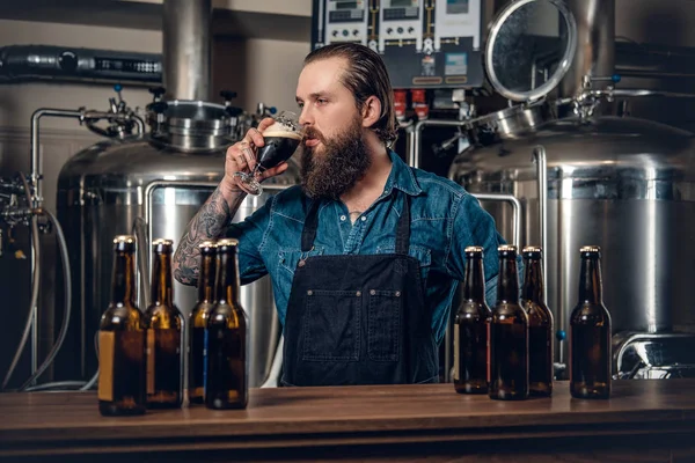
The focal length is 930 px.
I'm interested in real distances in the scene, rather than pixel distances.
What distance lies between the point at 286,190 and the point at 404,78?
2.58m

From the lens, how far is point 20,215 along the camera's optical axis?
4215 millimetres

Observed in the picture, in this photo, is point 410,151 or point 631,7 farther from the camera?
point 631,7

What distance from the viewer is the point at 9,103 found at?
16.9 ft

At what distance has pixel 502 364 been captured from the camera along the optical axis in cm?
150

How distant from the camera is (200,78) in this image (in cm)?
460

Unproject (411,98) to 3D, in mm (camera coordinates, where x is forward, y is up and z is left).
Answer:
(4805, 686, -332)

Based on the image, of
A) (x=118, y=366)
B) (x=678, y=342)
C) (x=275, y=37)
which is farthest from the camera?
(x=275, y=37)

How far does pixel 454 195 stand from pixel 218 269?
37.8 inches

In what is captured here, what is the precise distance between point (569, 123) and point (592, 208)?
1.45 ft

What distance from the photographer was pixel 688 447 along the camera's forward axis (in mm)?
1411

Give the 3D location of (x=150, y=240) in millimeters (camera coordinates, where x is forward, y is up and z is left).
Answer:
(3367, -31, 716)

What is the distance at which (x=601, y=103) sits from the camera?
4.27 m

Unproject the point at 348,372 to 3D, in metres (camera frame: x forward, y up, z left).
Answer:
(2.04, -0.31, 0.00)

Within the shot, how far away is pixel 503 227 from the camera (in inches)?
152

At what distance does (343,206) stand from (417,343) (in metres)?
0.38

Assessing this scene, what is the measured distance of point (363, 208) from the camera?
2.24 meters

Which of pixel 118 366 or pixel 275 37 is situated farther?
pixel 275 37

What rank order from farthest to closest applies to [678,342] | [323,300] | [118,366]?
[678,342] → [323,300] → [118,366]

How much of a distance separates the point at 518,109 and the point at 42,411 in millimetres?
3064

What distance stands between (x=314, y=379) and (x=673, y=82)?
4.36 meters

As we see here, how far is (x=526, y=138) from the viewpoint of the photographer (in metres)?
3.89
